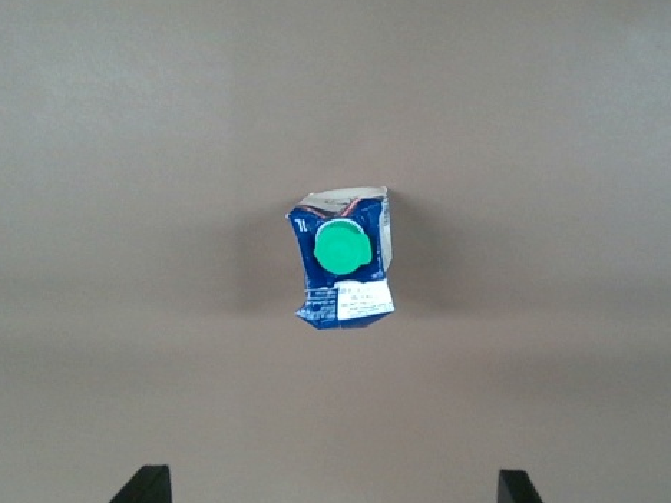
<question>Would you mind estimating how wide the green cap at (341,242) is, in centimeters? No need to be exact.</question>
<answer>Somewhere near 3 cm.</answer>
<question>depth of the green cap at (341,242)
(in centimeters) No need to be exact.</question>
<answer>About 33 cm.</answer>
